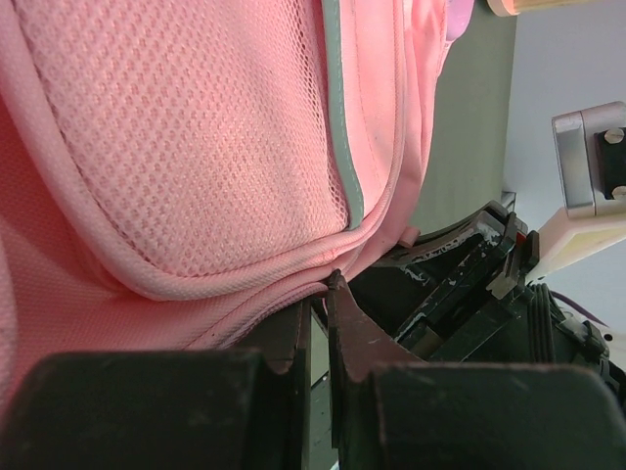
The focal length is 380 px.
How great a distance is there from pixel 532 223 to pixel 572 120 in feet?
2.16

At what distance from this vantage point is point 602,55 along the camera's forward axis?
0.54 metres

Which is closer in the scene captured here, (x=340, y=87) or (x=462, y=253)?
(x=340, y=87)

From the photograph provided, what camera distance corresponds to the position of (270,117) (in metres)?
0.10

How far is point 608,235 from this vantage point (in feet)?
0.45

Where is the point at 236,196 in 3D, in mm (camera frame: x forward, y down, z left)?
(97, -10, 21)

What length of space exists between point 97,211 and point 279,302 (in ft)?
0.17

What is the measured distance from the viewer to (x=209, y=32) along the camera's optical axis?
8.9cm

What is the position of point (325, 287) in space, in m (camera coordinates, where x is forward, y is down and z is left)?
(0.126, 0.017, -0.002)

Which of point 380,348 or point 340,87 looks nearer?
point 380,348

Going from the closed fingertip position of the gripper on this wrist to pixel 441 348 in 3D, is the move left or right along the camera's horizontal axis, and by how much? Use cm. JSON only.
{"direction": "right", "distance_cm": 5.2}

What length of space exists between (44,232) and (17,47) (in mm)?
36

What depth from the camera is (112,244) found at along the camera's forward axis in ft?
0.26

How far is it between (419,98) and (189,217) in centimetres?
14.5

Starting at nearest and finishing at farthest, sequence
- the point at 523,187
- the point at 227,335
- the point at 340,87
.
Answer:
1. the point at 227,335
2. the point at 340,87
3. the point at 523,187

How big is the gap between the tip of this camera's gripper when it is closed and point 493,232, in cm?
7.3

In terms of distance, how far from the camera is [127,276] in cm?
8.1

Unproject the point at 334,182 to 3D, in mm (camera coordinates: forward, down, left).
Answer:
(127, -18, -5)

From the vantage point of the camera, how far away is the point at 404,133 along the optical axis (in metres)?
0.17

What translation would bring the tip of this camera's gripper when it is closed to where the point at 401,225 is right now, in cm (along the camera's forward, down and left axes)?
(5.2, -2.4, -4.3)

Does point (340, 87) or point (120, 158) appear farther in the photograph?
point (340, 87)

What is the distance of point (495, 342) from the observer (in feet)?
0.51

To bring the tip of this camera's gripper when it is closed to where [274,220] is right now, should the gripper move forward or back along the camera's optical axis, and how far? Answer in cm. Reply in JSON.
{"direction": "back", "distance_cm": 4.3}

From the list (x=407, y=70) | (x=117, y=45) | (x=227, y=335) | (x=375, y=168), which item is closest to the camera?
(x=117, y=45)

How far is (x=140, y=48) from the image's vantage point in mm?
78

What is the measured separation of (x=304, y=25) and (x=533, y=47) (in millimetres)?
620
